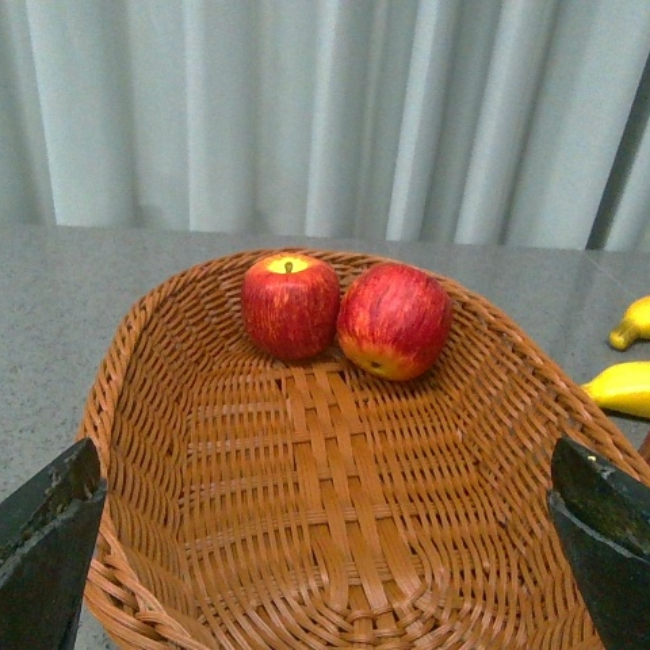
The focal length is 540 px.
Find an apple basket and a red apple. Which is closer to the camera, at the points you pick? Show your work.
Apple basket: at (305, 504), depth ≈ 27.2 cm
Red apple: at (290, 290), depth ≈ 33.9 cm
Compare the depths: 27.2 < 33.9
Closer to the camera: apple basket
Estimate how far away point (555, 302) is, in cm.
51.4
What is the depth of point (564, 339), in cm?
45.5
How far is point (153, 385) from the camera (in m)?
0.306
